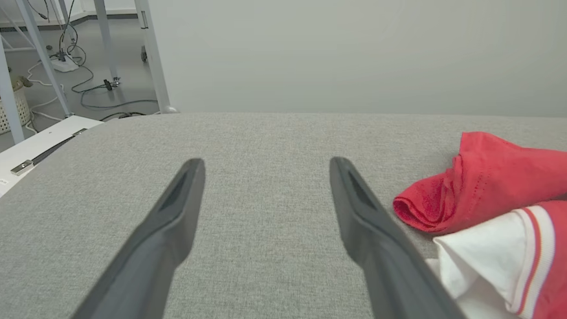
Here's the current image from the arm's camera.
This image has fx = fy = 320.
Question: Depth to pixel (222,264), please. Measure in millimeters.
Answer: 232 mm

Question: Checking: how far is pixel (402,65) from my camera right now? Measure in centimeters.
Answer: 61.8 cm

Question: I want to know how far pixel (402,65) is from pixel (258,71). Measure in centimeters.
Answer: 28.1 cm

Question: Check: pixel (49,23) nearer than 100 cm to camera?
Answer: nope

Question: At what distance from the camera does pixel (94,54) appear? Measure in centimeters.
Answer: 193.7 cm

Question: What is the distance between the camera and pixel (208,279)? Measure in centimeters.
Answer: 22.3 cm

